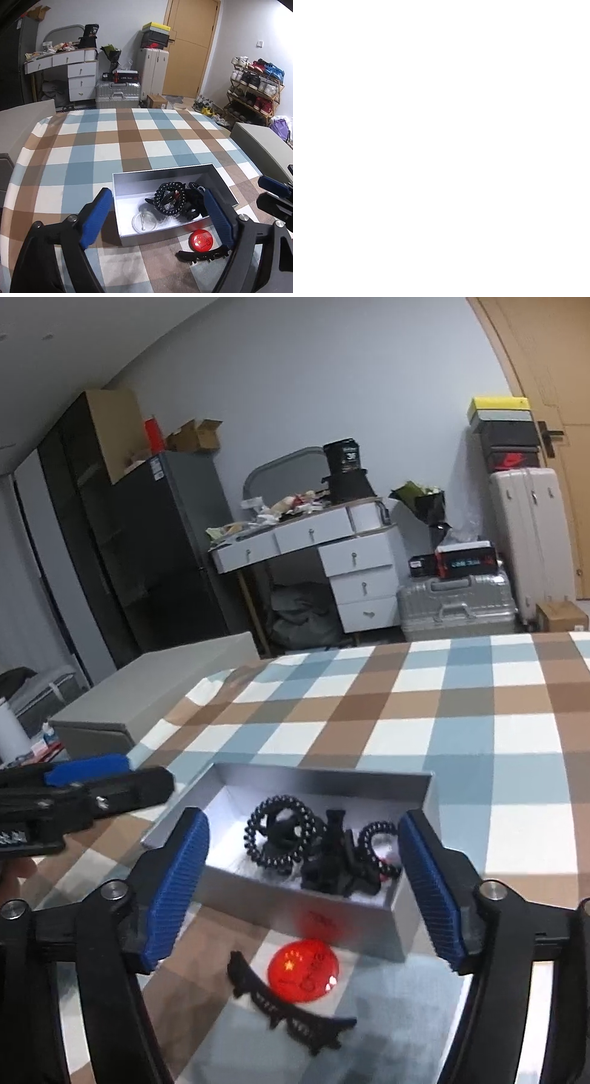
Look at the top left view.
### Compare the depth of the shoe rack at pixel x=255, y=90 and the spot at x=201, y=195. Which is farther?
shoe rack at pixel x=255, y=90

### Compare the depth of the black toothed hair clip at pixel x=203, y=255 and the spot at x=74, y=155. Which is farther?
spot at x=74, y=155

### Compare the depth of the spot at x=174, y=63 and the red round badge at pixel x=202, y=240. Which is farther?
spot at x=174, y=63

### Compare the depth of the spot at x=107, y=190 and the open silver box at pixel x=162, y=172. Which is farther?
open silver box at pixel x=162, y=172

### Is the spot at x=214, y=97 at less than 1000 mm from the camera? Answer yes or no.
no

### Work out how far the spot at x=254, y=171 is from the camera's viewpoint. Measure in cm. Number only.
32.4

